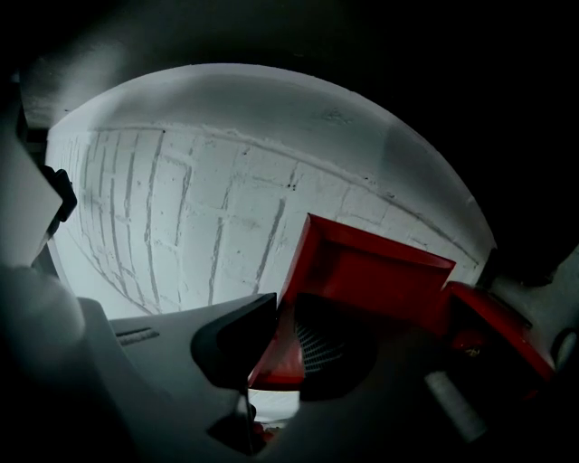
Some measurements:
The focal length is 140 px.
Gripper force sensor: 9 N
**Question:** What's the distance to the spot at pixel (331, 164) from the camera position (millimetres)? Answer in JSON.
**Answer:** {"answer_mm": 135}

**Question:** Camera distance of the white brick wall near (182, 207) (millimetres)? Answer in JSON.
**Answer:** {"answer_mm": 150}

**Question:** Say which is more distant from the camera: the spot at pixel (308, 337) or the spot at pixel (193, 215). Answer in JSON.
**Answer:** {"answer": "spot at pixel (193, 215)"}

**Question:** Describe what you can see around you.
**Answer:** My gripper's dark fingers are in front of a red, open, box-like object. Behind it is a pale brick wall, and the edges of the view are very dark. More red pieces can be seen to the right and below.

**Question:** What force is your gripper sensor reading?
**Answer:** It reads 9 N.

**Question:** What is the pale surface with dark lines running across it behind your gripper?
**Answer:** It is a white-painted brick wall.

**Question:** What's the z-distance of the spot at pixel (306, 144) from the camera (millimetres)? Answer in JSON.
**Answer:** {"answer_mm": 128}

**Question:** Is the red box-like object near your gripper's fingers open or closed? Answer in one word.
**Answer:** Open

